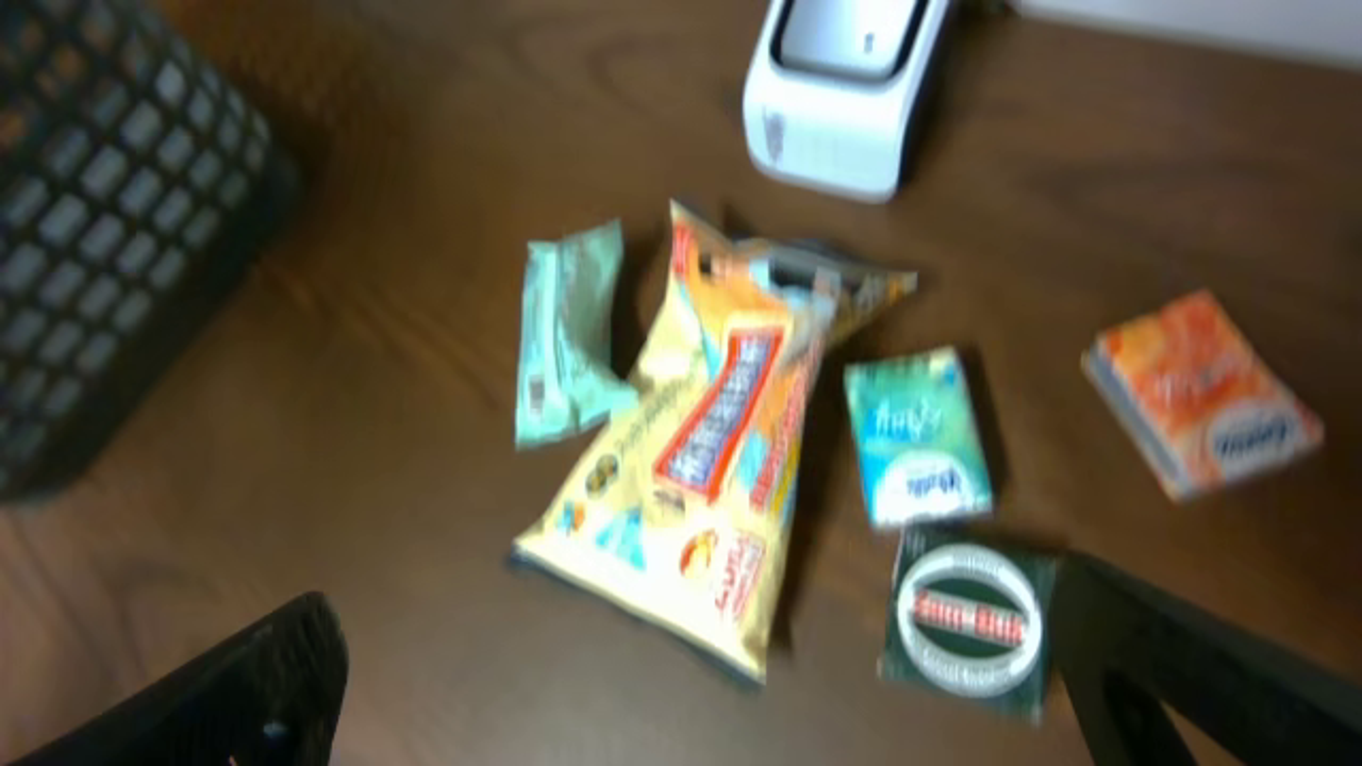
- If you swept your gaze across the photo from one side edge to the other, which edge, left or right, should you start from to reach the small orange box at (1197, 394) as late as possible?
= left
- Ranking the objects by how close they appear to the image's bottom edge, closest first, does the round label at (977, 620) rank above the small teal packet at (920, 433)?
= yes
